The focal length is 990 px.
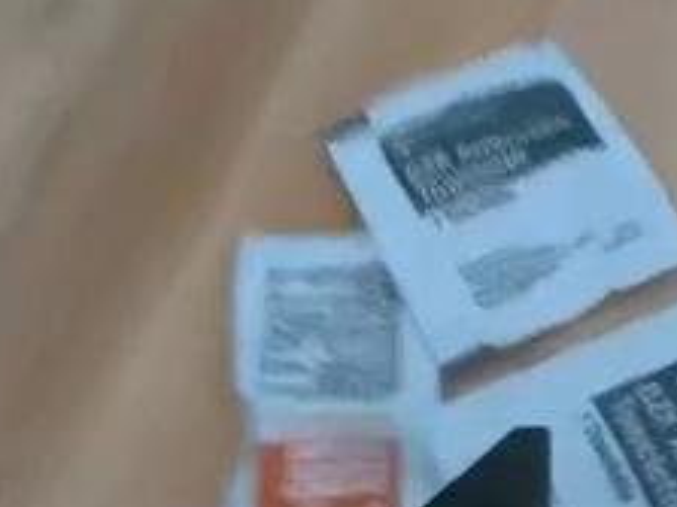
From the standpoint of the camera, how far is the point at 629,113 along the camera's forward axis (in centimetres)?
18.1

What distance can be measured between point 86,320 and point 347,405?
0.156ft

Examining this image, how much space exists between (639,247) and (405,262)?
0.132 feet

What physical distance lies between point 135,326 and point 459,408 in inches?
2.23

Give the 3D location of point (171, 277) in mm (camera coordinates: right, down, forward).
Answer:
(-27, 4, 179)

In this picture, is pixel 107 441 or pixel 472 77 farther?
pixel 472 77

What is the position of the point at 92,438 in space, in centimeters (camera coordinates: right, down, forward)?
(-3.7, 2.9, 16.5)

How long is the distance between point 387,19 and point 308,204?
0.150ft

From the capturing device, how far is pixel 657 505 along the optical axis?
0.141m

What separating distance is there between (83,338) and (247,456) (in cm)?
3.7

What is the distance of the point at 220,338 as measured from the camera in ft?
0.560

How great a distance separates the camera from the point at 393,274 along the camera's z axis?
0.560 ft

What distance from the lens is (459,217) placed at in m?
0.174

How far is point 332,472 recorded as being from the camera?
0.154m

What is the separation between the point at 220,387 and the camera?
0.545ft

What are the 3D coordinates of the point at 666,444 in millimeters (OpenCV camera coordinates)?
(51, 30, 146)

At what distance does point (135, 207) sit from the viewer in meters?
0.188

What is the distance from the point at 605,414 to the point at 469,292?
31 millimetres

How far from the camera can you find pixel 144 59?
206 millimetres

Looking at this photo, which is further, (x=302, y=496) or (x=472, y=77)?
(x=472, y=77)
